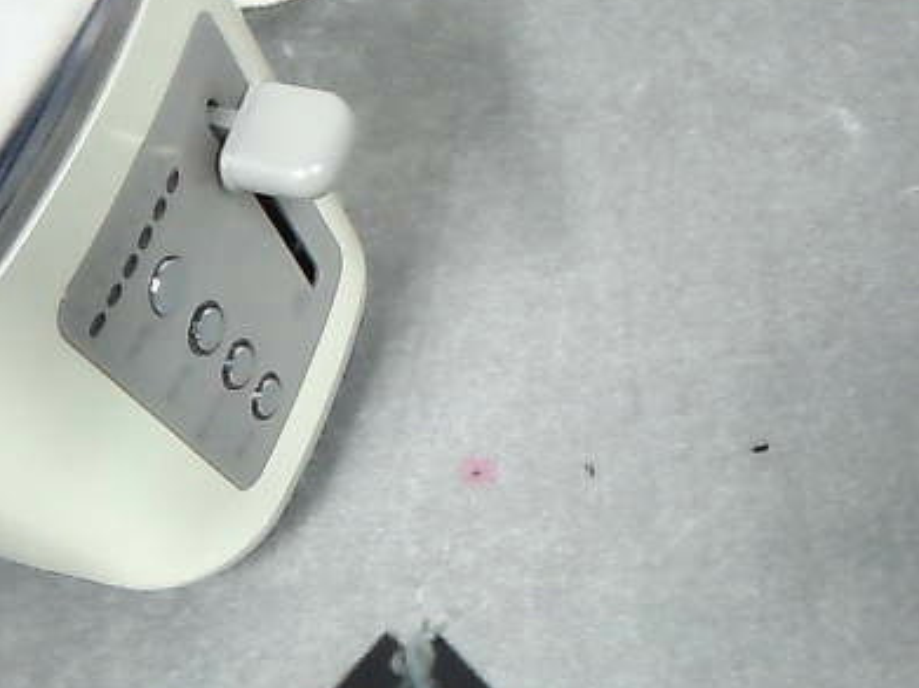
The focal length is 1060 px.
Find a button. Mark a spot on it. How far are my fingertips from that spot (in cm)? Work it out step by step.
Where the fingertips would meet: at (428, 654), depth ≈ 13.4 cm
Button: at (287, 137), depth ≈ 24.4 cm
Ahead = object depth - fingertip depth = 24.4 - 13.4 = 11.0 cm
Right of the fingertips ≈ -3.3 cm
Down from the fingertips ≈ -9.8 cm
Straight-line distance = √(ahead² + right² + down²) = √(11.0² + (-3.3)² + (-9.8)²) = 15.1 cm
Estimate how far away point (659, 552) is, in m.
0.325
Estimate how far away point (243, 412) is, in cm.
29.3
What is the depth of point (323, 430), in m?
0.342
